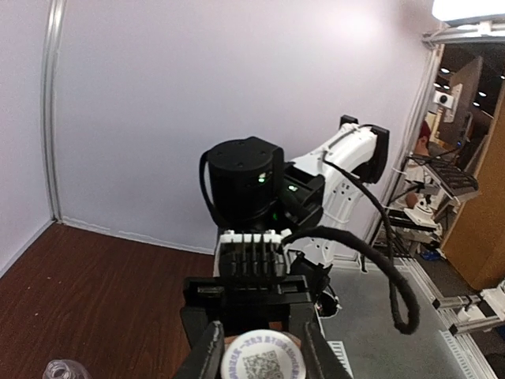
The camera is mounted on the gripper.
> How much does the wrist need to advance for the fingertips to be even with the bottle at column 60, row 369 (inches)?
Looks like 1.5in.
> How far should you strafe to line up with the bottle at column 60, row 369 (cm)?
That's 23.1cm to the left.
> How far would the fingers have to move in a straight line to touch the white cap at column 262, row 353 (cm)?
It measures 1.3cm.
